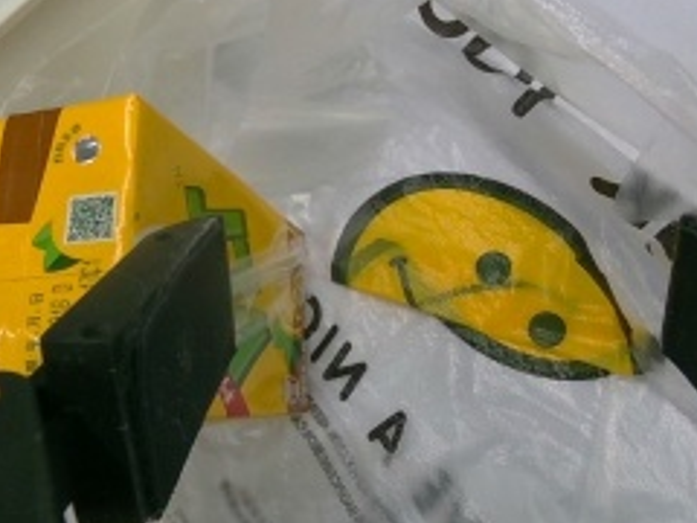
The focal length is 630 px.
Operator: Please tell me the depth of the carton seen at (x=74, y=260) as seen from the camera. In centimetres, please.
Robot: Maybe 12.3 cm.
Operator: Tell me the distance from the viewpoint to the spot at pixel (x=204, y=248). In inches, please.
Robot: Close to 3.6 in.
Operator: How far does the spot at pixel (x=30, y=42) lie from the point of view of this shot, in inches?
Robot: It's 7.4 in away.
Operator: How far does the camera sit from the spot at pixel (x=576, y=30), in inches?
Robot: Approximately 6.0 in.
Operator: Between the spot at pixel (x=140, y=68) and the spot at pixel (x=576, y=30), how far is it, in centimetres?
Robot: Roughly 13.6 cm.
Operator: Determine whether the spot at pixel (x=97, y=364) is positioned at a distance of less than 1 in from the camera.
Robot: No.
